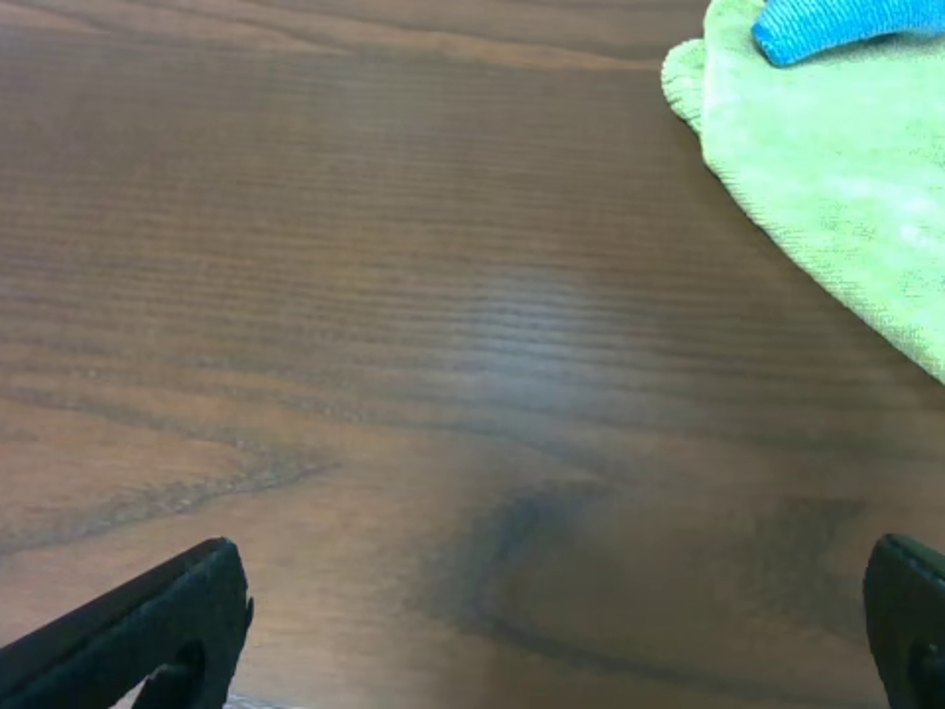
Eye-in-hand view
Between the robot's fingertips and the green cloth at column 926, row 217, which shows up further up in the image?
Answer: The green cloth at column 926, row 217.
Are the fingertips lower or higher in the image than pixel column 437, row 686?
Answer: Higher.
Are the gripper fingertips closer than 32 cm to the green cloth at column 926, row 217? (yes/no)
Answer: Yes.
